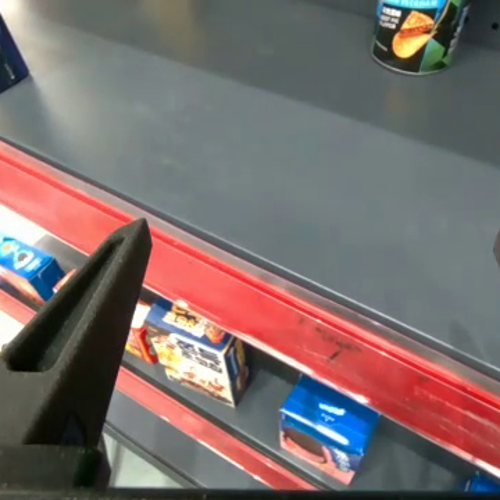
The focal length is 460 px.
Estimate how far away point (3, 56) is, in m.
0.347
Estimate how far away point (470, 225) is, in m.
0.296
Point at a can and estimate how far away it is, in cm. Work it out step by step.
Location: (417, 22)
Edges: (374, 37), (457, 37)
Apparent size = 457 − 374 = 83 px
Physical size ≈ 6.9 cm
Distance = focal length × physical size / apparent size = 460 × 6.9 / 83 = 38.2 cm
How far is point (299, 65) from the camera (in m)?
0.404
